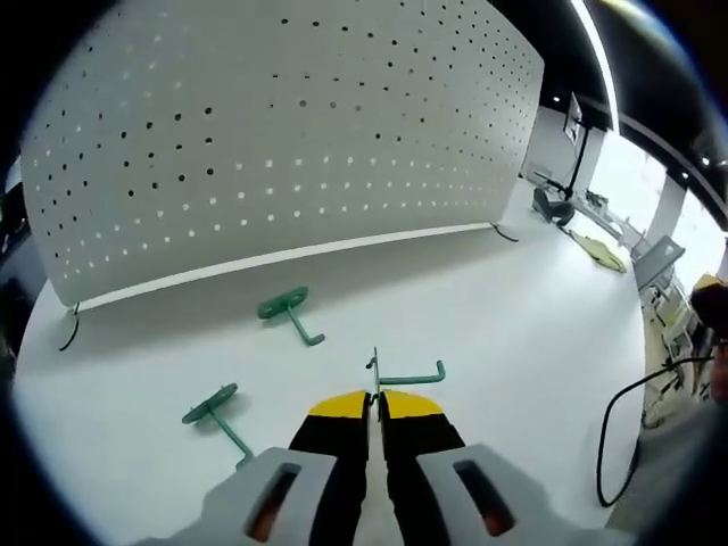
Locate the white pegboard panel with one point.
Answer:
[284,137]

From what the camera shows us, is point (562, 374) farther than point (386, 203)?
No

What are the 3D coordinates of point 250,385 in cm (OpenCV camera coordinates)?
(-7.8, 6.9, 13.2)

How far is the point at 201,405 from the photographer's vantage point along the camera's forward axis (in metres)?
0.10

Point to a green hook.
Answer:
(410, 379)

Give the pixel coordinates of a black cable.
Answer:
(603, 433)

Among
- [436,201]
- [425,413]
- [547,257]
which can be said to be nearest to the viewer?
[425,413]

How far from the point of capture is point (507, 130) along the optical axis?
0.28 meters

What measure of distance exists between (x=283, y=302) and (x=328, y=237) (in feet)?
0.33

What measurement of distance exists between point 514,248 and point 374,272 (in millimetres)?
275

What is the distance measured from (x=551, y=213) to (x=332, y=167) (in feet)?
2.34

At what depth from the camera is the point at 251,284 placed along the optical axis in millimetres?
203

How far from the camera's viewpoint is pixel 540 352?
187 mm

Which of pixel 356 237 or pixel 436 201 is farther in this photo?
pixel 436 201

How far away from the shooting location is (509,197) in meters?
0.39

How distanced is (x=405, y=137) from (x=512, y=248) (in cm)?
26.8

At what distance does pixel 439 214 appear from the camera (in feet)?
1.05

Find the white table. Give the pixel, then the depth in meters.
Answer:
(535, 307), 0.241 meters

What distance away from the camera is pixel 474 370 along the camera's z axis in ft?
0.55

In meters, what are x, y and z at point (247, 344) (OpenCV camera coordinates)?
(-0.090, 0.048, 0.155)

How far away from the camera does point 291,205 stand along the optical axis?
209 millimetres
